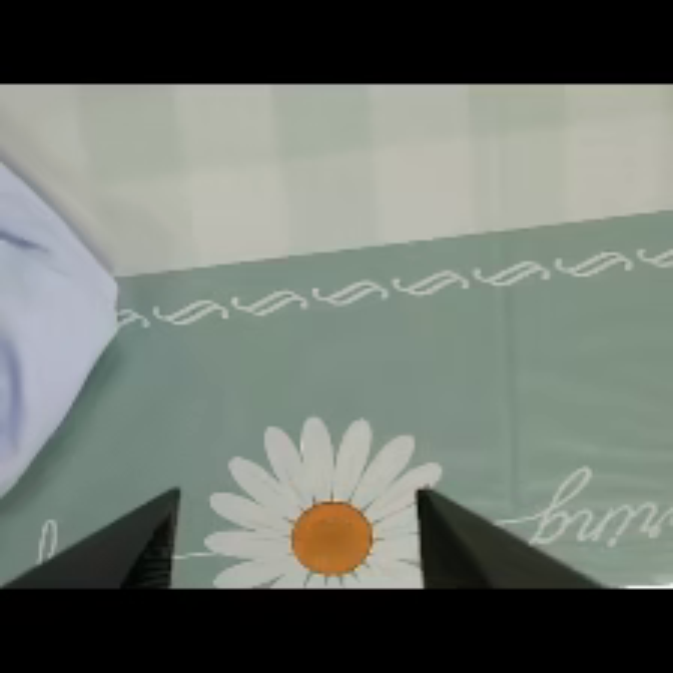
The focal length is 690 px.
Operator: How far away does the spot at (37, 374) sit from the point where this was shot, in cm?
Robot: about 30.9cm
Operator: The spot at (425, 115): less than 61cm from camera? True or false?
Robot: true
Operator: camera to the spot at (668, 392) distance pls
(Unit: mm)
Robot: about 316mm
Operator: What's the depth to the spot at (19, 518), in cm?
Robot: about 32.5cm
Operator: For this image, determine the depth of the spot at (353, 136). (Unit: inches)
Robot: about 11.4in
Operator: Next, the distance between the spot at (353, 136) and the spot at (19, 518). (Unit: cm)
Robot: about 23.0cm
